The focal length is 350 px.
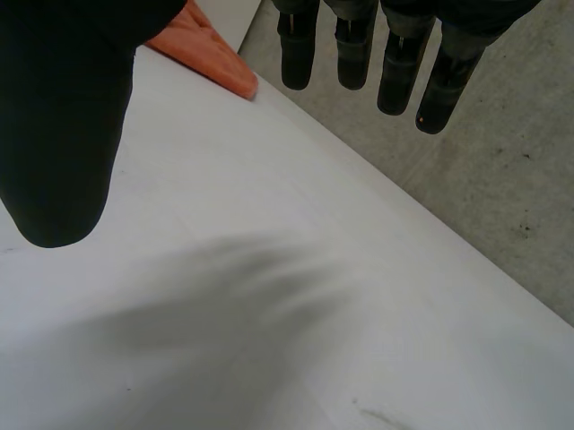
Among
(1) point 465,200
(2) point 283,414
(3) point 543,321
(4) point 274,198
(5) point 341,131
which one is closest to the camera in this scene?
(2) point 283,414

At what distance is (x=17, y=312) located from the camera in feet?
0.449

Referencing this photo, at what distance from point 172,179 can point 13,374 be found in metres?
0.171

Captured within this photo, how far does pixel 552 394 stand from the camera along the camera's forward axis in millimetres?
313

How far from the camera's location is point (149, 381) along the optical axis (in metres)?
0.142

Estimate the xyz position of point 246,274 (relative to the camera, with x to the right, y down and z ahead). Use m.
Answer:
(-0.024, 0.040, 0.227)

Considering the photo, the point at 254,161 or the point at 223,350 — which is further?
the point at 254,161

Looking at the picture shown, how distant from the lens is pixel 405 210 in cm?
56.2

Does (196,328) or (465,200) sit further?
(465,200)

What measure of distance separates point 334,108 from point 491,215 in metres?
0.383

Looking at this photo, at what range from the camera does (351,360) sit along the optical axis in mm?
213

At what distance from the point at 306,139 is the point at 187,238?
40.5cm

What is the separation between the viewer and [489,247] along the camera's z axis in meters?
0.607

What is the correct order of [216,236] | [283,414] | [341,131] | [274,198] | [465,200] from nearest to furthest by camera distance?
[283,414]
[216,236]
[274,198]
[465,200]
[341,131]

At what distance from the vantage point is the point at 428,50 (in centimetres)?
65.2

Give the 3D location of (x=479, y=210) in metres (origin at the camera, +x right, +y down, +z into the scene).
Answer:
(0.341, -0.002, 0.614)

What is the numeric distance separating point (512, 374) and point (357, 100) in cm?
58.4

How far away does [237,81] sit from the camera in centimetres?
57.4

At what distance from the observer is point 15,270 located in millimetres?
150

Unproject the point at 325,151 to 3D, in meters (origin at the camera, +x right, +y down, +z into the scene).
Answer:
(0.069, -0.101, 0.592)

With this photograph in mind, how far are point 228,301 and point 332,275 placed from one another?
106 millimetres

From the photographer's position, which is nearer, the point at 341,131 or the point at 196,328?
the point at 196,328

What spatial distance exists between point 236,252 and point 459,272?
33.9 centimetres
